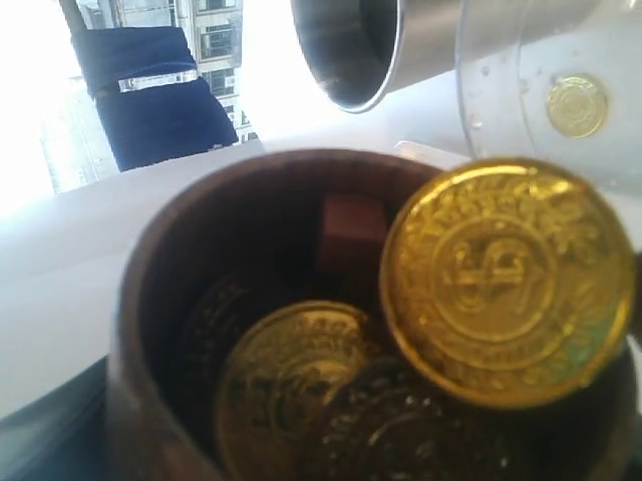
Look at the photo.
Estimate how far from the lens point (360,79) is. (Unit: centimetres) About 22.0 cm
Is the distance from the camera to point (49,175) smaller than the distance from the camera to point (632,214)? True or false? False
Work out how far point (152,158) is from the camera's viewpoint. (Unit: centimetres) About 123.2 cm
Estimate depth: point (371,120). (Unit: centimetres) About 44.4 cm
Need depth of point (568,128) from the camera. (Unit: centimetres) About 26.4 cm
what depth is point (356,90) at
(Unit: centimetres) About 21.4 cm
